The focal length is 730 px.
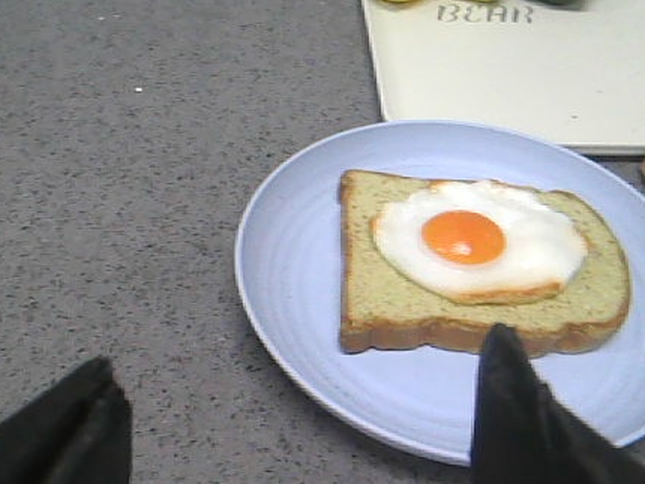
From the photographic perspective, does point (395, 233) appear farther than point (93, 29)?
No

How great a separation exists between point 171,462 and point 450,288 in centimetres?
14.6

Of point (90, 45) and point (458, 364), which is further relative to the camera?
point (90, 45)

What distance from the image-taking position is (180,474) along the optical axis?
0.979ft

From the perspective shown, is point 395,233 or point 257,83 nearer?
point 395,233

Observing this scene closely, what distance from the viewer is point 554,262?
0.351 meters

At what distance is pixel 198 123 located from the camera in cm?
47.5

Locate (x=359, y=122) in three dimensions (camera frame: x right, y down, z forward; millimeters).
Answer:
(24, -79, 488)

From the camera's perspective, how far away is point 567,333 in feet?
1.119

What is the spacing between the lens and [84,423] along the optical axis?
0.094 meters

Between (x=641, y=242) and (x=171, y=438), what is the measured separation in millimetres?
257

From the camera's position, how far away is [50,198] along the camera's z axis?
16.27 inches

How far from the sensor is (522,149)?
1.411ft

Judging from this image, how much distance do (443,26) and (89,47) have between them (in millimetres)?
268

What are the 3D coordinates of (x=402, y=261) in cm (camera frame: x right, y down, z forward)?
(3.9, 0.9, 35.4)

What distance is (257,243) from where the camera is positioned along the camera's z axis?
369 mm

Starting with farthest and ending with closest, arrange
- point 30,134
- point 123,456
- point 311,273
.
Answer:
point 30,134, point 311,273, point 123,456

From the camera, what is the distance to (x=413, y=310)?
0.338 meters

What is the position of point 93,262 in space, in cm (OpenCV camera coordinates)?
(-11.8, 1.1, 38.0)

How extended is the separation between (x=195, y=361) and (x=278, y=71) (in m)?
0.258

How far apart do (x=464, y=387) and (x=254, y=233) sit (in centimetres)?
12.7

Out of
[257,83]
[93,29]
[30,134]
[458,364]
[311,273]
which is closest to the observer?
[458,364]
